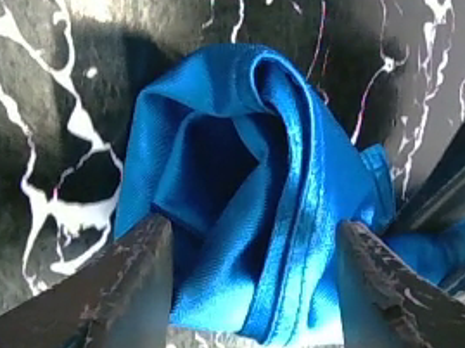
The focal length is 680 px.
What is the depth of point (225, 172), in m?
0.168
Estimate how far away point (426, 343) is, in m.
0.080
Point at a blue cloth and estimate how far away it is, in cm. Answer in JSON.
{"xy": [239, 156], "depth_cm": 16.8}
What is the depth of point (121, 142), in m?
0.161
